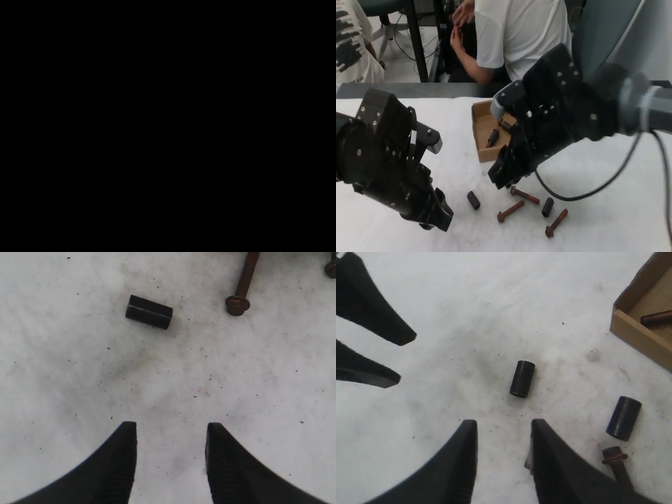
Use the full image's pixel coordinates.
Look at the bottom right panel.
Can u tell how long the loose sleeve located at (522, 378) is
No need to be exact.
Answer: About 4 cm
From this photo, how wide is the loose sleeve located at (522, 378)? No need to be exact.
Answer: About 2 cm
